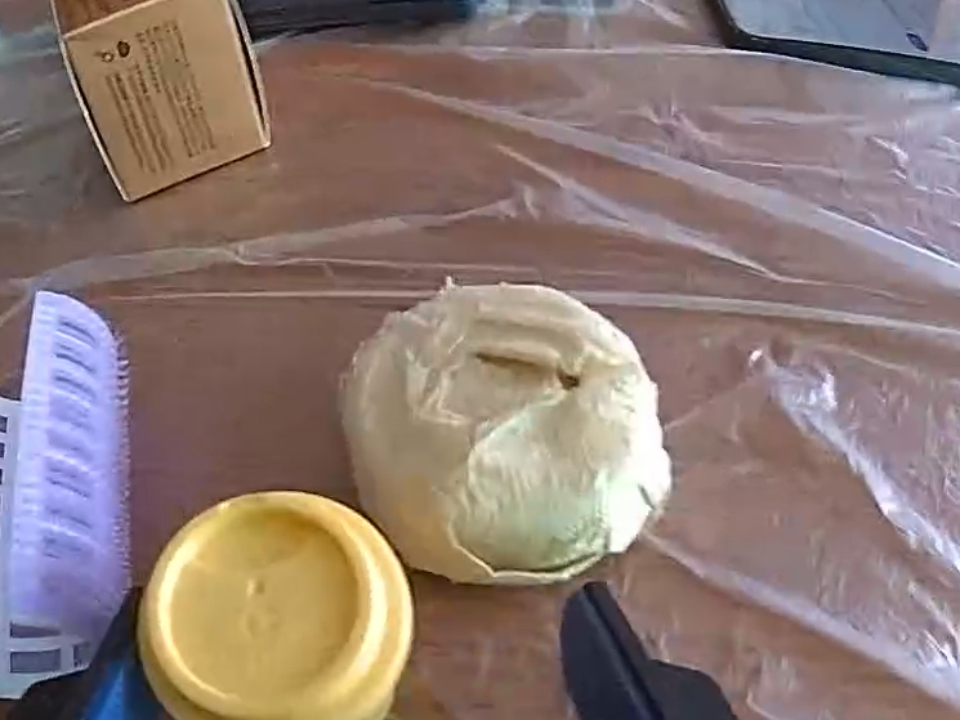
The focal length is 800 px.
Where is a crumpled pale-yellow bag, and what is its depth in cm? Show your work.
Pixel: (508, 434)
Endpoints: (349, 459), (658, 406)
Apparent size = √((658 - 349)² + (459 - 406)²) = 314 px
True size ≈ 5.2 cm
Depth = focal length × true size / apparent size = 800 × 5.2 / 314 = 13.2 cm
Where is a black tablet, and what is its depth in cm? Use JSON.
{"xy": [882, 30], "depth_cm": 21.4}
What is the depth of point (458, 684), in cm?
12.7
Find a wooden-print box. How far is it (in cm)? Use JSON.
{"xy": [166, 67], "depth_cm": 18.8}
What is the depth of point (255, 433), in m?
0.163
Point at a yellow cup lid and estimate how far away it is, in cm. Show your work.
Pixel: (275, 622)
Endpoints: (137, 625), (414, 625)
Apparent size = 414 - 137 = 277 px
True size ≈ 3.6 cm
Depth = focal length × true size / apparent size = 800 × 3.6 / 277 = 10.4 cm
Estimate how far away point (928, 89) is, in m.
0.201
